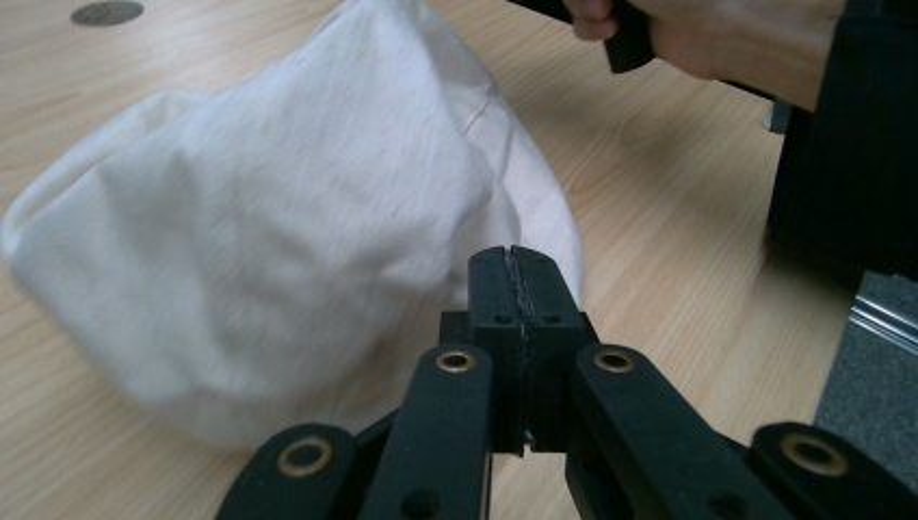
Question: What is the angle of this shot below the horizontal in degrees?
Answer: 50

